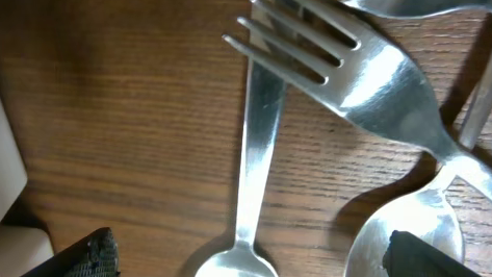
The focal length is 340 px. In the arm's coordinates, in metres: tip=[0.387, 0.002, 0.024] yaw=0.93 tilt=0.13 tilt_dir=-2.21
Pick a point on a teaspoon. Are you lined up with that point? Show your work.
Teaspoon: pixel (259, 166)
Where the gripper would land: (262, 182)
Gap right in the picture ≈ 0.000 m
Gap up in the picture ≈ 0.007 m
Picture right, in the arm's axes = (cos(yaw), sin(yaw)) = (cos(0.93), sin(0.93)) = (0.598, 0.802)
Picture up, in the arm's axes = (-sin(yaw), cos(yaw)) = (-0.802, 0.598)
Move = gap right · picture right + gap up · picture up = 0.000 · (0.598, 0.802) + 0.007 · (-0.802, 0.598) = (-0.006, 0.004) m
Goal = tip + move = (0.387, 0.002) + (-0.006, 0.004) = (0.381, 0.006) m
Length of the move = √((-0.006)² + 0.004²) = 0.007 m
Lined up (within 0.02 m)? 0.007 < 0.02, so yes
